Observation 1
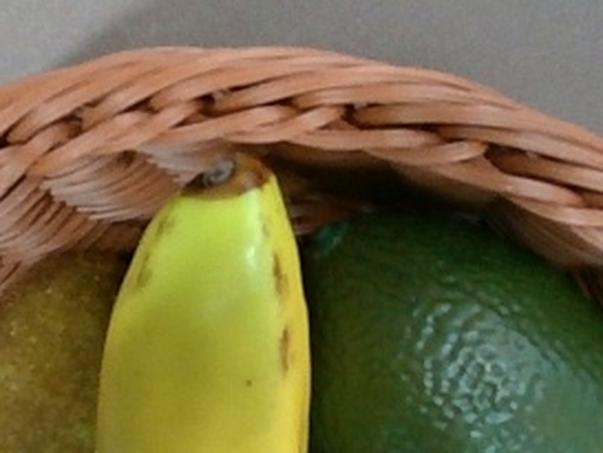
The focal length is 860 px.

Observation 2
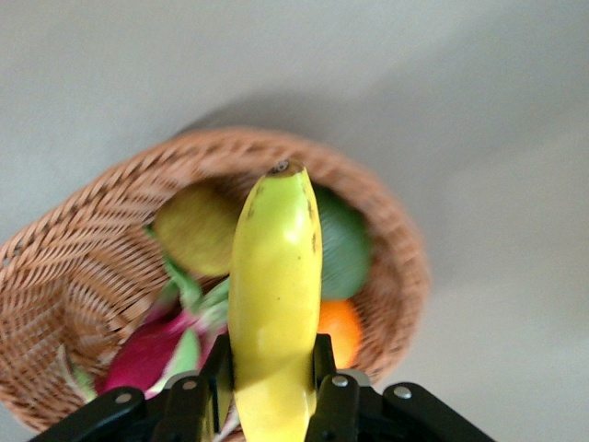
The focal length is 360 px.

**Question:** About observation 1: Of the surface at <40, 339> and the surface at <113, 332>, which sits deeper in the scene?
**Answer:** I'd go with the surface at <40, 339>.

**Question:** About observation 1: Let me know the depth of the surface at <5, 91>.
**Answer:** 143 millimeters, roughly.

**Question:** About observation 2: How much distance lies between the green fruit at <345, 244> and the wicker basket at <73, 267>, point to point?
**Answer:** About 222 millimeters apart.

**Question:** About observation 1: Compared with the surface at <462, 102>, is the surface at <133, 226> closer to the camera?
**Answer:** no

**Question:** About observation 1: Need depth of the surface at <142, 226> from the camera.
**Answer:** 198 millimeters or so.

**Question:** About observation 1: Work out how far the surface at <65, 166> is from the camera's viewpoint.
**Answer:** Around 144 millimeters.

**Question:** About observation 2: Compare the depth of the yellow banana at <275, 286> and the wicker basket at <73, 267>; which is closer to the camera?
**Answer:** Looks like the yellow banana.

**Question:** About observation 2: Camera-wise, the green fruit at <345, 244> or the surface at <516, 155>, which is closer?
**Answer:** The green fruit at <345, 244> is closest.

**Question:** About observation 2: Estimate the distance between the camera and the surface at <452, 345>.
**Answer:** It's 346 millimeters away.

